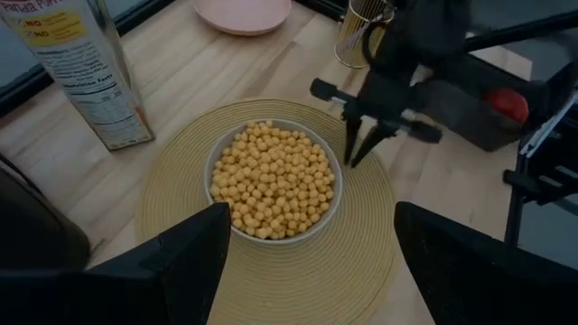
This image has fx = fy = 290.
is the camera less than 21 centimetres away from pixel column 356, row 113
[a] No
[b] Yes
[a]
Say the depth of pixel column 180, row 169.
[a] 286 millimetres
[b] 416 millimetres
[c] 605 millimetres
[b]
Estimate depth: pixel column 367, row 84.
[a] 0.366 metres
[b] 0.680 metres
[a]
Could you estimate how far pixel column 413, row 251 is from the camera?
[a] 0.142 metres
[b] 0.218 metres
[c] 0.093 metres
[c]
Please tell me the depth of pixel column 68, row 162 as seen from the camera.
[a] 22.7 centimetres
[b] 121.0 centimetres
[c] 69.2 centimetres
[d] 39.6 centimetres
[d]
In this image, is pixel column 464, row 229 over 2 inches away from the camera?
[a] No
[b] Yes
[b]
